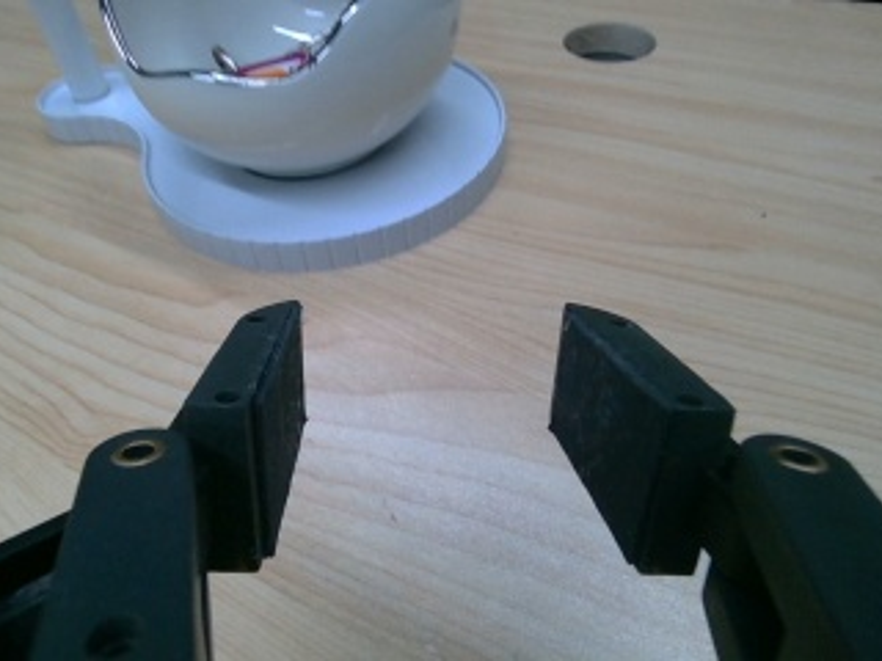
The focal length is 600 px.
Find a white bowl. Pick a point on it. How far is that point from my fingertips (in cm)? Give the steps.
Where the fingertips would meet: pixel (429, 365), depth ≈ 11.2 cm
White bowl: pixel (290, 125), depth ≈ 20.7 cm
Forward = object depth - fingertip depth = 20.7 - 11.2 = 9.5 cm
Right of the fingertips ≈ -4.0 cm
Down from the fingertips ≈ -7.7 cm
Straight-line distance = sqrt(forward^2 + right^2 + down^2) = sqrt(9.5^2 + (-4.0)^2 + (-7.7)^2) = 12.9 cm
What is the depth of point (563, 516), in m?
0.162
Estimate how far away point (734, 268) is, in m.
0.214
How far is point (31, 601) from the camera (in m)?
0.063
